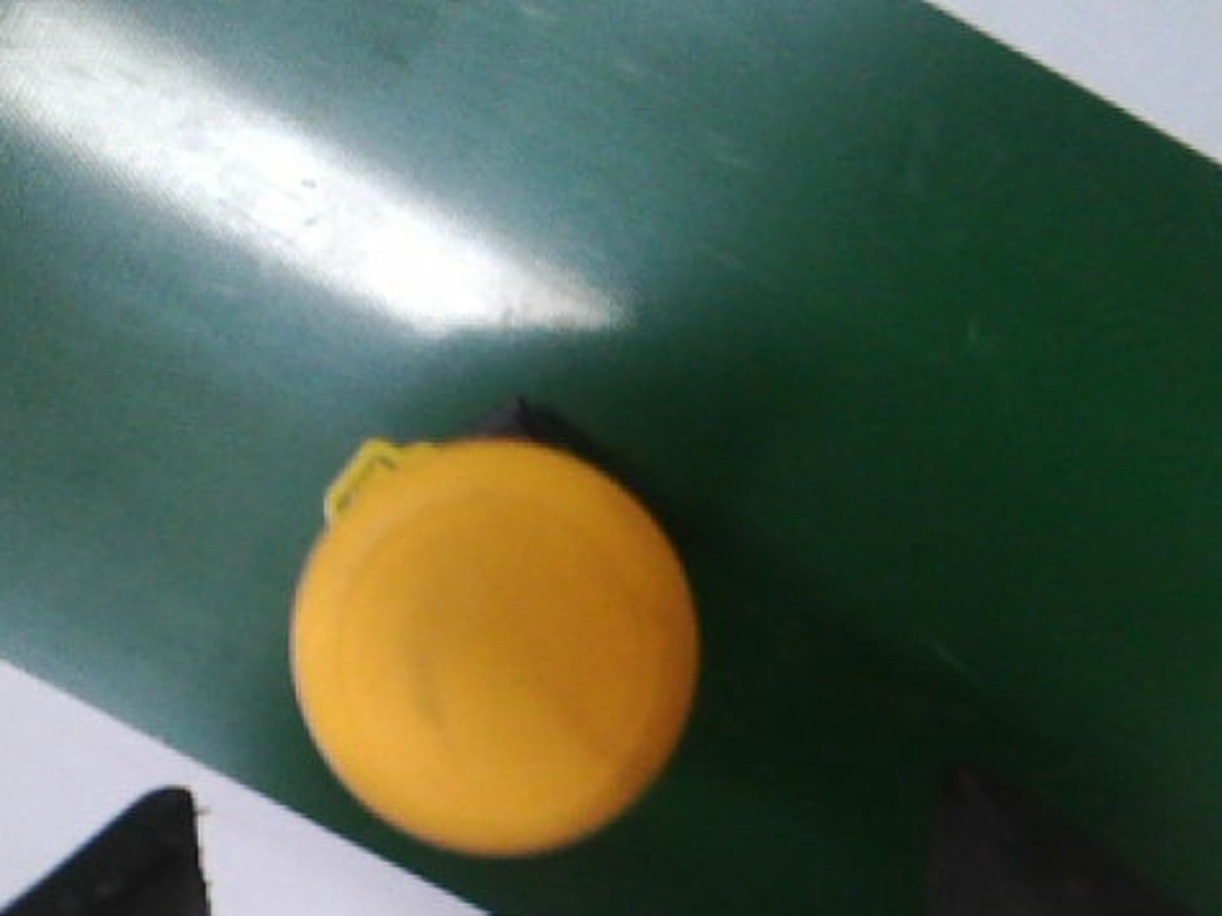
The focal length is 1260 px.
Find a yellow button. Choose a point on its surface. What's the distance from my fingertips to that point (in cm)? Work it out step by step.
Where the fingertips would meet: at (592, 876), depth ~ 11.7 cm
Yellow button: at (497, 641), depth ~ 12.6 cm
Forward = object depth - fingertip depth = 12.6 - 11.7 = 0.9 cm
Right of the fingertips ~ -0.9 cm
Down from the fingertips ~ -2.1 cm
Straight-line distance = sqrt(forward**2 + right**2 + down**2) = sqrt(0.9**2 + (-0.9)**2 + (-2.1)**2) = 2.5 cm
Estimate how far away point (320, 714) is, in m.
0.13
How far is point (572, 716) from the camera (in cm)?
12.6
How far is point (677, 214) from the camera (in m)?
0.19
